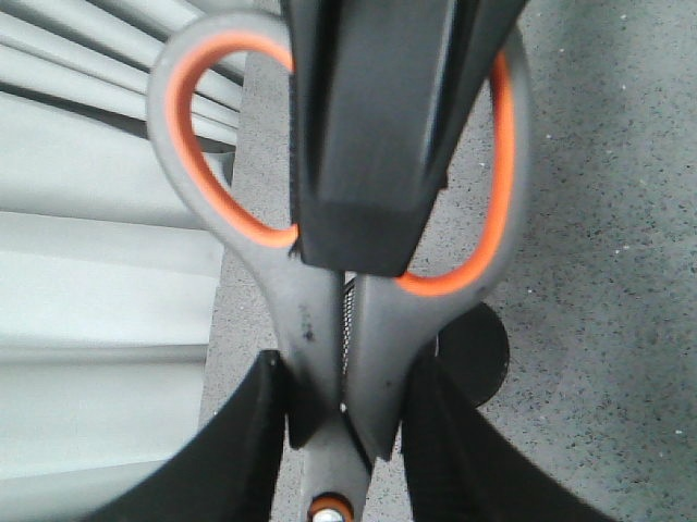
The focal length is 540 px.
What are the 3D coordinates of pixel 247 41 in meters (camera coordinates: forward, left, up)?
(0.086, 0.016, 0.032)

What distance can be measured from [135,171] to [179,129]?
20.42 inches

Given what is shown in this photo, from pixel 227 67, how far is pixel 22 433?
439mm

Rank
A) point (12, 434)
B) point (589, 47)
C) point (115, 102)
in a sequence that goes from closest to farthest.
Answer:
point (589, 47), point (12, 434), point (115, 102)

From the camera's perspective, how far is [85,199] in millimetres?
526

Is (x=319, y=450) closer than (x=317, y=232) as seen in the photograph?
No

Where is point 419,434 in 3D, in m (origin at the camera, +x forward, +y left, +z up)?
(0.096, -0.012, -0.035)

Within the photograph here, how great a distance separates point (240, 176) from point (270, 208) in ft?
0.248

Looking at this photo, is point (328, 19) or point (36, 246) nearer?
point (328, 19)

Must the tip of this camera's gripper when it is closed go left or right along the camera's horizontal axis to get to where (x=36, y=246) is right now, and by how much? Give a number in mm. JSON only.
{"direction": "left", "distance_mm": 259}

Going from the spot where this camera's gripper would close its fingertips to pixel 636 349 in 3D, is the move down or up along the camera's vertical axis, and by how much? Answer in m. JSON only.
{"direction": "down", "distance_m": 0.031}

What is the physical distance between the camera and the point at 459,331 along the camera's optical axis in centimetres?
37.2

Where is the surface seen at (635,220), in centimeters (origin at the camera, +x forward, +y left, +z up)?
(33.4, -17.6, 1.2)

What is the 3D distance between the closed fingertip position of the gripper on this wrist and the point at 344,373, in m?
0.012

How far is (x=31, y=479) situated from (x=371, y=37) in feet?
1.644

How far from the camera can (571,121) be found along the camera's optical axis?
0.376 meters

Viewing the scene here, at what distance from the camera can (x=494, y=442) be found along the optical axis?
80mm

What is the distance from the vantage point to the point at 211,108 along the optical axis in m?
0.620

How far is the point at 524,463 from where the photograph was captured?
0.075 m

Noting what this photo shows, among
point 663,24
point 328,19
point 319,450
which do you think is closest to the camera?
point 328,19

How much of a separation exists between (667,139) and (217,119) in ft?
1.522

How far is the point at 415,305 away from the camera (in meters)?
0.097

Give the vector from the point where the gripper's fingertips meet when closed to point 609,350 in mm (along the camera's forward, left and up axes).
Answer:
(209, -157, -34)

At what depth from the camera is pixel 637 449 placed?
30.4cm

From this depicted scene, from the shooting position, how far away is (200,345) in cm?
58.6

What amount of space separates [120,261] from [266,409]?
46.4 cm

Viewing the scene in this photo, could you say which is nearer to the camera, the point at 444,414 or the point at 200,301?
the point at 444,414
